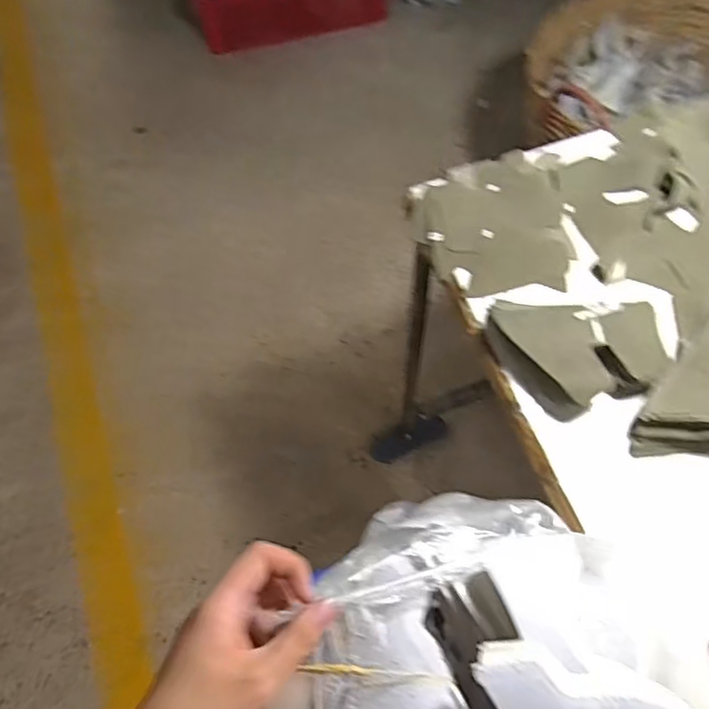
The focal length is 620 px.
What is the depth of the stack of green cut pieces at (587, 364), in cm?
61.8
